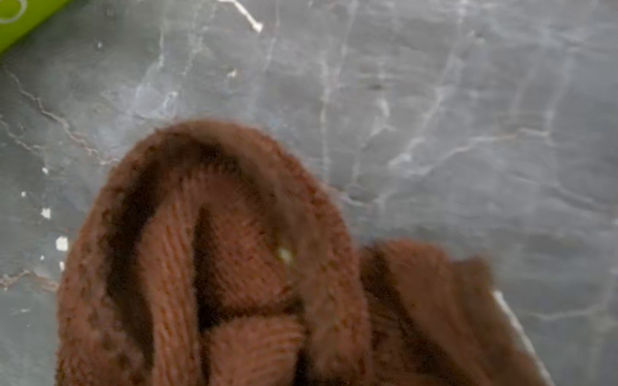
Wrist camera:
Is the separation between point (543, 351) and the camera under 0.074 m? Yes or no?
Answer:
No
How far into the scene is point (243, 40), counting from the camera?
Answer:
Looks like 0.118 m.
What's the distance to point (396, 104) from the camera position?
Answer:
The camera is 0.111 m from point (396, 104).
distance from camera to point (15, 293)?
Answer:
About 0.116 m.
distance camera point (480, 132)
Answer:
I'd estimate 0.108 m.
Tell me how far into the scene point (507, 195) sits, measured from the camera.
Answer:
It's 0.105 m away.
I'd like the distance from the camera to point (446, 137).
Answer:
0.109 m from the camera.
